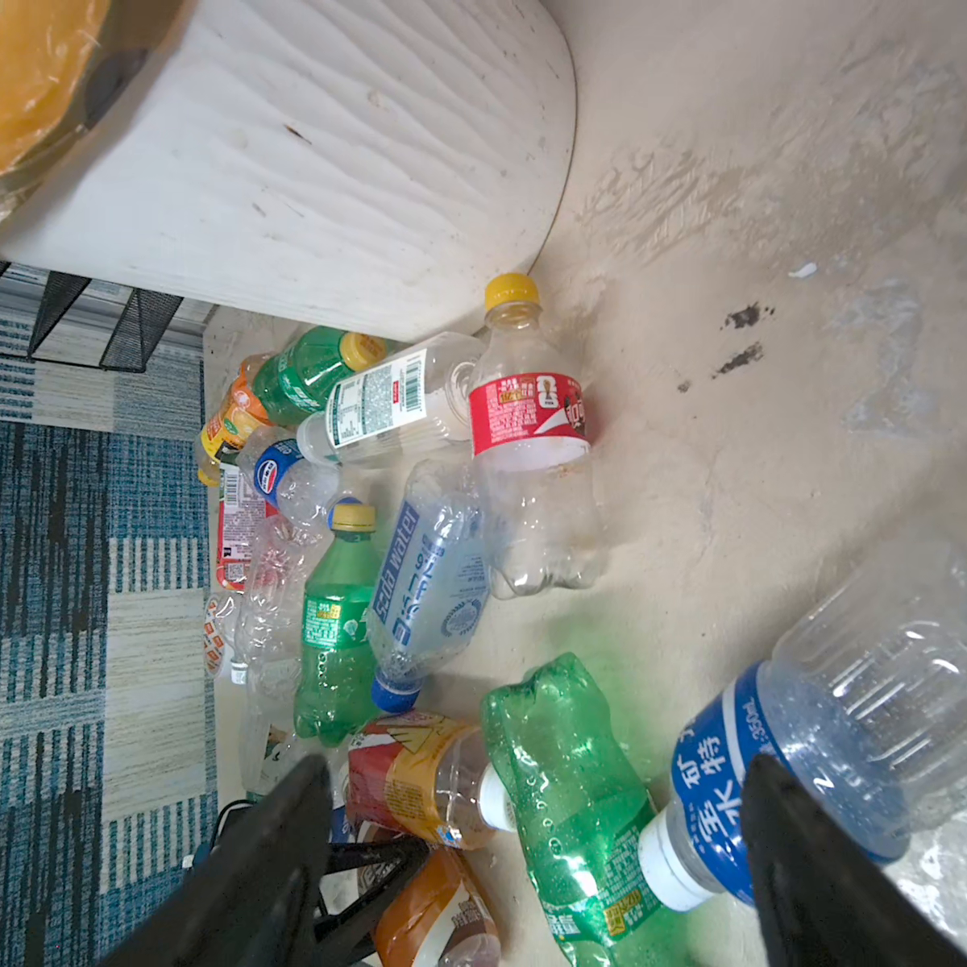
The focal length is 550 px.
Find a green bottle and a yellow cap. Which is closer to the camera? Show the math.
Green bottle: pixel (563, 767), depth ≈ 23.3 cm
Yellow cap: pixel (509, 287), depth ≈ 28.9 cm
Depths: 23.3 < 28.9
Closer: green bottle
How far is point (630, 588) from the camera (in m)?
0.276
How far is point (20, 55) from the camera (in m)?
0.158
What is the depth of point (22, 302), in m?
0.710
